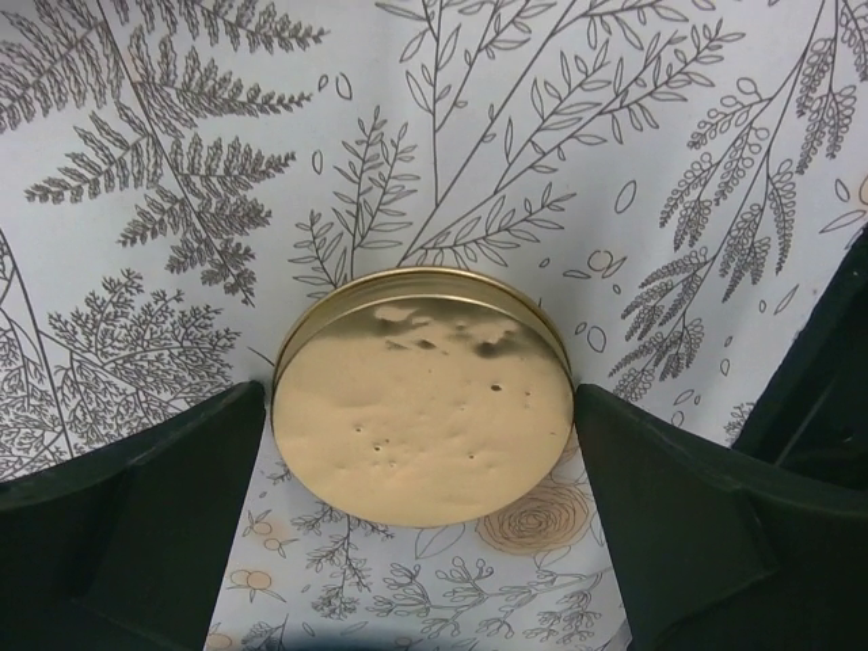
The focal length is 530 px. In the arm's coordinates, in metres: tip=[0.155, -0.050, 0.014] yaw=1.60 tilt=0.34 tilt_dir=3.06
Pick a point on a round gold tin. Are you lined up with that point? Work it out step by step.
Round gold tin: pixel (423, 399)
Where the gripper would land: (418, 394)
Offset right in the picture ≈ 0.001 m
Offset up in the picture ≈ 0.005 m
Picture right, in the arm's axes = (cos(yaw), sin(yaw)) = (cos(1.60), sin(1.60)) = (-0.029, 1.000)
Picture up, in the arm's axes = (-sin(yaw), cos(yaw)) = (-1.000, -0.029)
Move = offset right × picture right + offset up × picture up = 0.001 × (-0.029, 1.000) + 0.005 × (-1.000, -0.029) = (-0.005, 0.001) m
Target = tip + move = (0.155, -0.050) + (-0.005, 0.001) = (0.150, -0.049) m
Length of the move = √((-0.005)² + 0.001²) = 0.005 m
Lined up (within 0.02 m)? 0.005 < 0.02, so yes
